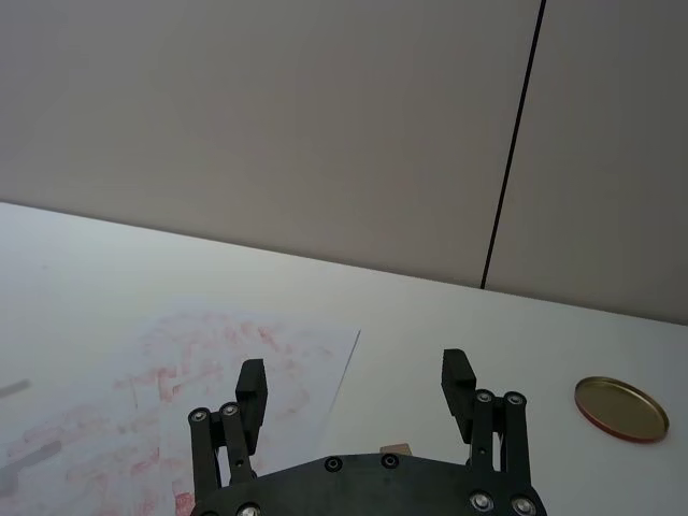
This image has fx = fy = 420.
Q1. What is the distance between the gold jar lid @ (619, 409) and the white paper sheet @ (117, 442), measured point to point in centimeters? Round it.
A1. 39

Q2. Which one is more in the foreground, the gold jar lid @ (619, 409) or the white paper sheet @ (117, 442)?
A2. white paper sheet

